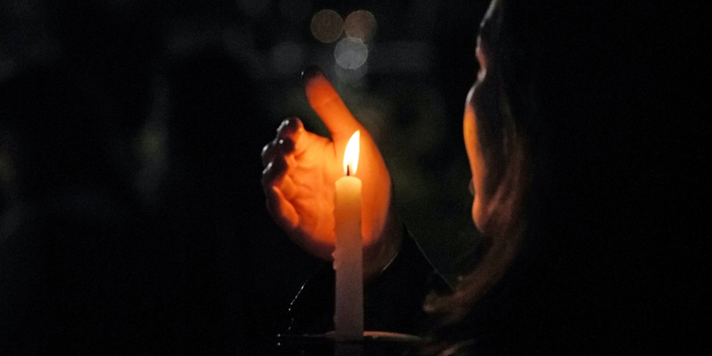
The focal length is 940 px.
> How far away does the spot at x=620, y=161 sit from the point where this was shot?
Roughly 86.5 centimetres
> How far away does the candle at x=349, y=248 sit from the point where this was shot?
Roughly 63.2 centimetres
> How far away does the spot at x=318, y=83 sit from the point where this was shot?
Roughly 78.3 centimetres
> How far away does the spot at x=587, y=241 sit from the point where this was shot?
Roughly 82.3 centimetres
